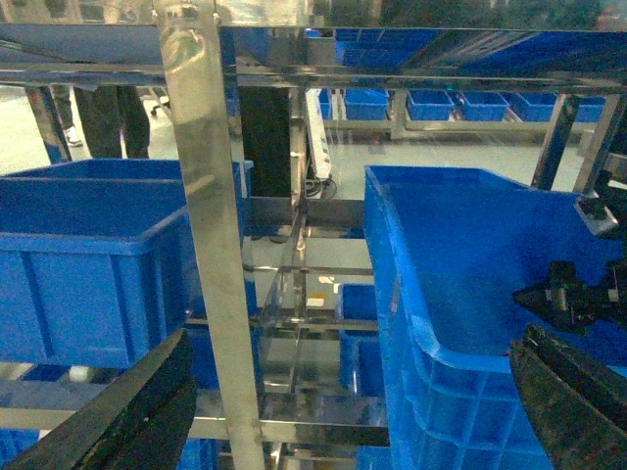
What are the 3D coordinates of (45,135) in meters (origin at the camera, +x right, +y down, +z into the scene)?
(-0.718, -0.273, 1.005)

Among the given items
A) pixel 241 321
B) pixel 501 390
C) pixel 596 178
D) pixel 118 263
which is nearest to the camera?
pixel 501 390

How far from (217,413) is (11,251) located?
28.0 centimetres

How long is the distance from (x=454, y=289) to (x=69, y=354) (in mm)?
548

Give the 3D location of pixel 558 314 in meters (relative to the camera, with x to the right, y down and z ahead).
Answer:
(0.298, 0.093, 0.502)

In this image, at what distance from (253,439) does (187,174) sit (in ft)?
1.000

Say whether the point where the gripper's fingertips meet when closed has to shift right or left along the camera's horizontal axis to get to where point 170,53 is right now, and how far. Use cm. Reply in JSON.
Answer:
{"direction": "left", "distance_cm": 10.2}

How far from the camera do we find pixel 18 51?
1.334 ft

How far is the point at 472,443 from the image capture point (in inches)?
10.77

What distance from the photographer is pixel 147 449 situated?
77 mm

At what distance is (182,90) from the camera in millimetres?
247

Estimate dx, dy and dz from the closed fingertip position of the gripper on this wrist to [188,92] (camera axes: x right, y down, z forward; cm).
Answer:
(-9.5, -11.7, 14.8)

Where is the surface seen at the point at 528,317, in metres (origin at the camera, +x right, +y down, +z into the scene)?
(0.286, 0.107, 0.555)

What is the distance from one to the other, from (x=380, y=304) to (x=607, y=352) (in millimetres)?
275

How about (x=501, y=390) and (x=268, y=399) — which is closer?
(x=501, y=390)

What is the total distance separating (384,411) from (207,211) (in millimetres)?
291

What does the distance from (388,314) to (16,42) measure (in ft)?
1.464

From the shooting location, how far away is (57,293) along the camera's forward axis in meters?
0.438

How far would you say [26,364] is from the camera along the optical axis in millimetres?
484

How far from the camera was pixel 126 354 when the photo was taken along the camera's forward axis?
0.462 m

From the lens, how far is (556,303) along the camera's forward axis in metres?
0.505

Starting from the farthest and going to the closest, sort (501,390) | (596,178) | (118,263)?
(596,178) > (118,263) > (501,390)

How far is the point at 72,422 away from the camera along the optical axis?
0.220ft

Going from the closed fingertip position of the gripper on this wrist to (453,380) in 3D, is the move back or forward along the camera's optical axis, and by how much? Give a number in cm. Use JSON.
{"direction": "forward", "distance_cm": 15.7}

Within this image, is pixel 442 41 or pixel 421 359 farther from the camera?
pixel 442 41

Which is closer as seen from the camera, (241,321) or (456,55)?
(241,321)

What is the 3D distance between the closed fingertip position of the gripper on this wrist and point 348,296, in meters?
1.083
